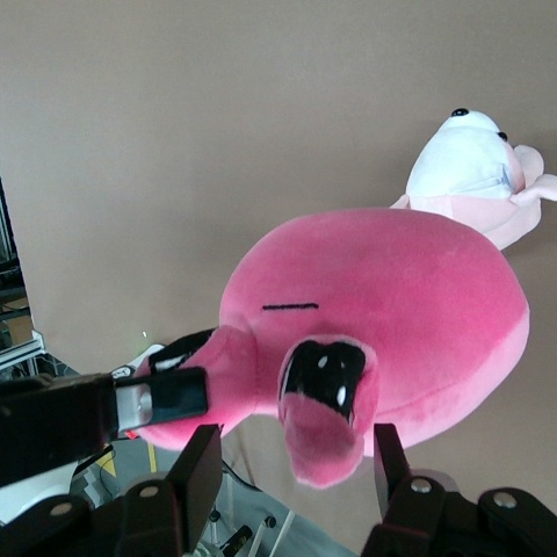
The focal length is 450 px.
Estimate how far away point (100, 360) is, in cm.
122.8
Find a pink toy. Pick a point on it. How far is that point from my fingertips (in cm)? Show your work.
Where the fingertips would meet: pixel (295, 443), depth ≈ 16.4 cm
Pink toy: pixel (364, 316), depth ≈ 20.9 cm
Forward = object depth - fingertip depth = 20.9 - 16.4 = 4.5 cm
Right of the fingertips ≈ 2.9 cm
Down from the fingertips ≈ -4.3 cm
Total distance = sqrt(forward^2 + right^2 + down^2) = sqrt(4.5^2 + 2.9^2 + (-4.3)^2) = 6.9 cm
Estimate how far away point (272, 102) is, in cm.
66.5
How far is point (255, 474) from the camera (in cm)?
97.7
